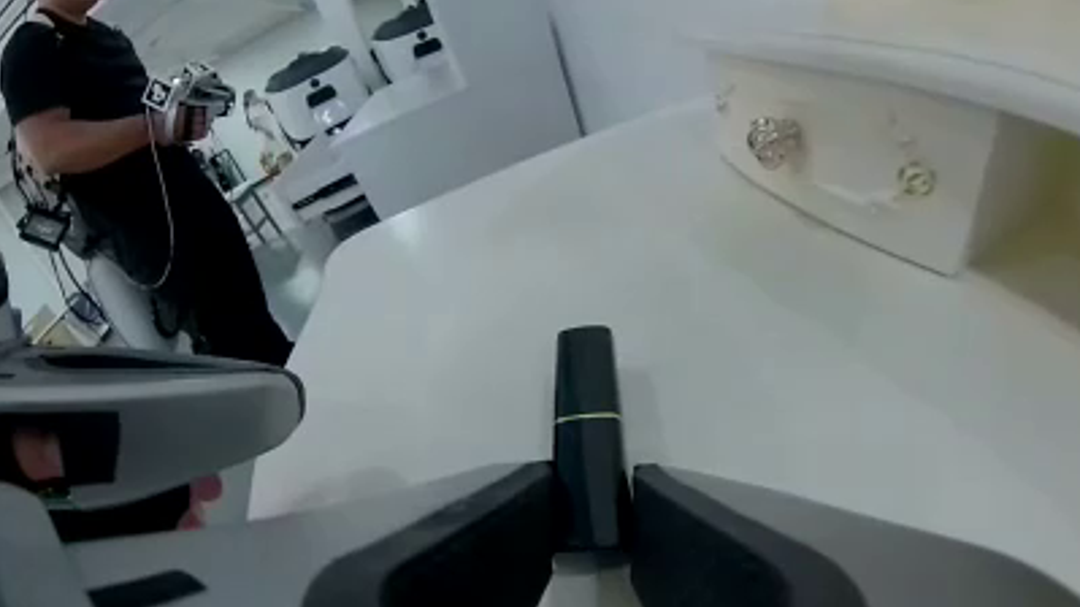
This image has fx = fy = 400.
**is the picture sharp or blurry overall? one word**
blurry

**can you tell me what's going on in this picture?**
a gripper is holding a dark tube-shaped object with a thin yellowish band over a white table, with a person in black standing off to the left.

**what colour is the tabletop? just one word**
white

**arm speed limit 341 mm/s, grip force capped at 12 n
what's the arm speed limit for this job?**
the arm speed limit is 341 mm/s.

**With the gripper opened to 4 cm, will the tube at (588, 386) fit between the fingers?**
yes

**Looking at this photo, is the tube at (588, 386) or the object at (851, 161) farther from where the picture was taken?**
object at (851, 161)

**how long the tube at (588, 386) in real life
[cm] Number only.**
6.8

